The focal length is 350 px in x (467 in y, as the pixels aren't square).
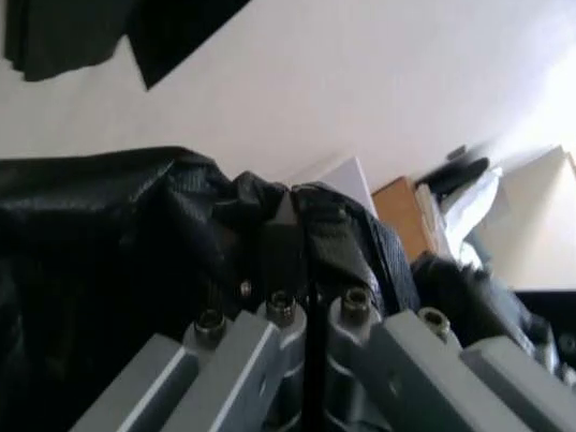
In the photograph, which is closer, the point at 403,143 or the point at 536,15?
the point at 536,15

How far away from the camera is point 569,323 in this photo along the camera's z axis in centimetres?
20.6

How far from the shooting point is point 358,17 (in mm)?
525

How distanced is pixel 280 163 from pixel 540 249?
2.62 m

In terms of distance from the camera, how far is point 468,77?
954 millimetres

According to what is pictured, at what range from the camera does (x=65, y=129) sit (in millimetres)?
447

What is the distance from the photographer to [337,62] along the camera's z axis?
610 mm

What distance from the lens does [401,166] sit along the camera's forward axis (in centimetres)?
161.2

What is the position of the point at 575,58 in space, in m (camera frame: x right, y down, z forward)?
(0.968, -0.400, 1.231)

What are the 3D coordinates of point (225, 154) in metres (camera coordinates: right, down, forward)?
(-0.133, -0.096, 0.732)

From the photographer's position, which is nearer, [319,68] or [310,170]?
[319,68]

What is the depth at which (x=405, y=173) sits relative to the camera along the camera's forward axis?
1746mm

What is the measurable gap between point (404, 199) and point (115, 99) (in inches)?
60.49

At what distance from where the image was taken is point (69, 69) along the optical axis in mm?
273

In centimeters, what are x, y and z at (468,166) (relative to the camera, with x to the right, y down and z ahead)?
(103.3, -21.1, 206.3)

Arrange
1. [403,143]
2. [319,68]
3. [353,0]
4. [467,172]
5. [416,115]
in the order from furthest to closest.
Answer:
[467,172]
[403,143]
[416,115]
[319,68]
[353,0]

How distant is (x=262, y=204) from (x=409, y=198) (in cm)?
172.7

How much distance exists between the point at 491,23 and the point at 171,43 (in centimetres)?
69.3

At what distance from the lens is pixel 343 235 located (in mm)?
125

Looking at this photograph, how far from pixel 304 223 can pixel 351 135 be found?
86.6 centimetres

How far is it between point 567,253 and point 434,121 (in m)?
2.18

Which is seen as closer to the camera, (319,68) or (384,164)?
(319,68)

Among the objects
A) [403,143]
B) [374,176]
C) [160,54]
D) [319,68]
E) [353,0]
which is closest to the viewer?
[160,54]
